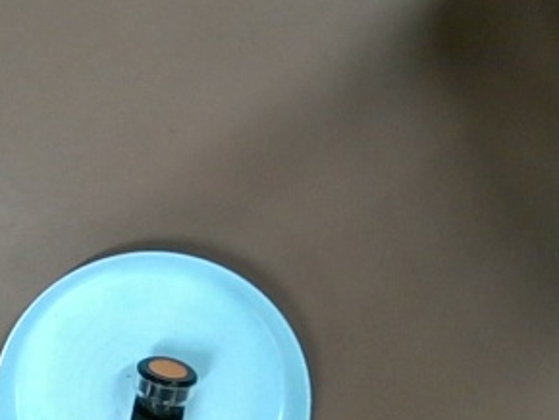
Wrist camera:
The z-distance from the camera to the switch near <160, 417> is 406 millimetres.
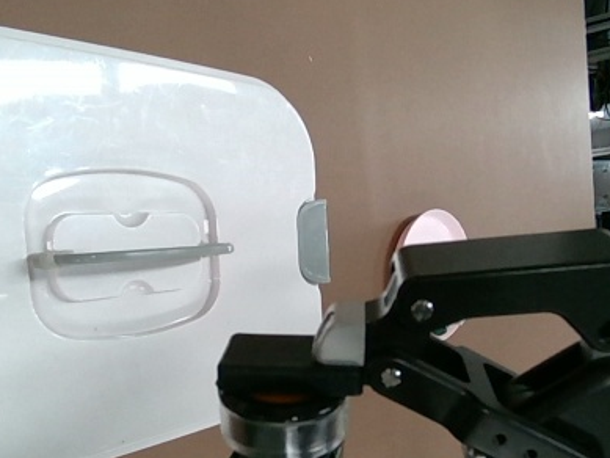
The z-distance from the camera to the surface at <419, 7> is 861 millimetres.
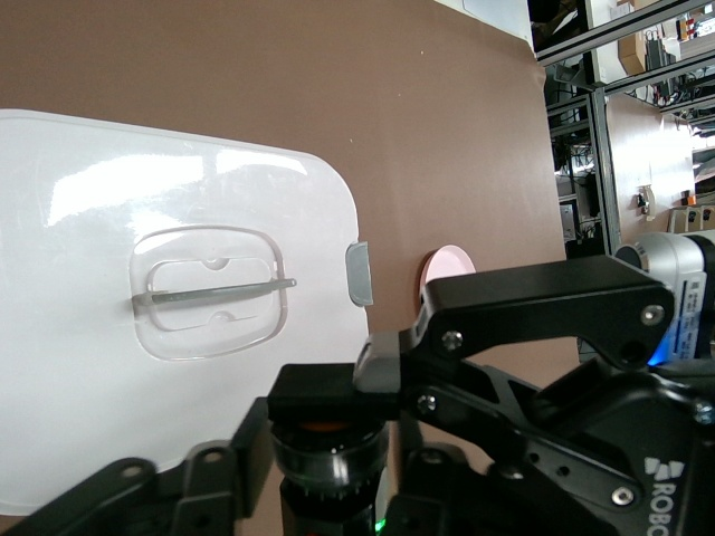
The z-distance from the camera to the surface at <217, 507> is 89 millimetres.
